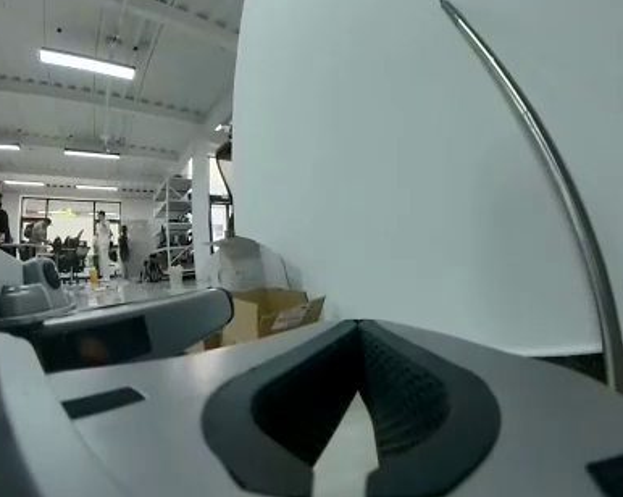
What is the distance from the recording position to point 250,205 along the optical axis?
823 millimetres

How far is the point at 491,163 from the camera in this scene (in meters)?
0.280

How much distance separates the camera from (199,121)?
4218 mm

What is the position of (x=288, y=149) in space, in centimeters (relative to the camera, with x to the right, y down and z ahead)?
(-7.2, -27.1, 64.5)

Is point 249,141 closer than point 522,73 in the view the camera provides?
No

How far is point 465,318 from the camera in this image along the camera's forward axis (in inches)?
13.53

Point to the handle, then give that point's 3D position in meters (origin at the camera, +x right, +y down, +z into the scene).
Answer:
[570, 194], at (0.330, -0.052, 0.201)

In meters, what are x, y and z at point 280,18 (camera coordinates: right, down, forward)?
(-0.165, -0.841, 0.673)

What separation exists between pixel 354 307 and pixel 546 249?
1.222ft

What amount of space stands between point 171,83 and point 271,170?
156.10 inches

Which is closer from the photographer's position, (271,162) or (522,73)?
(522,73)

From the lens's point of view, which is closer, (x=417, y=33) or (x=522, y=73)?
(x=522, y=73)

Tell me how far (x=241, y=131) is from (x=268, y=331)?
2.418ft

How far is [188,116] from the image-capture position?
405.7 cm

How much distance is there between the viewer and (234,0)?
1.847m

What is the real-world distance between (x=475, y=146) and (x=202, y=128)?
5139 mm

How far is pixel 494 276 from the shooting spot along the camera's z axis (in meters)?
0.302

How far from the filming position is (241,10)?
198.8 cm
